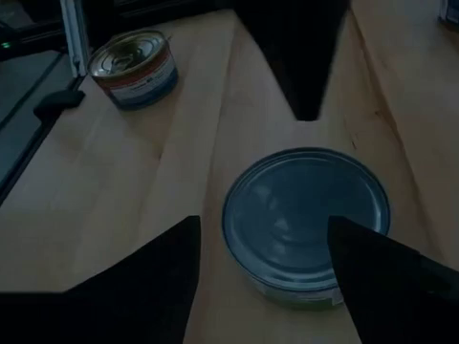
the blue-grey-topped tin at x=341, y=189 L/R of the fingertips: right
the on-edge tin at x=131, y=67 left or right of hand: left
the on-edge tin at x=131, y=67 forward distance from tips along the gripper's axis: 215 mm
Image-frame vertical shift to point the jaws at the on-edge tin at x=131, y=67: up
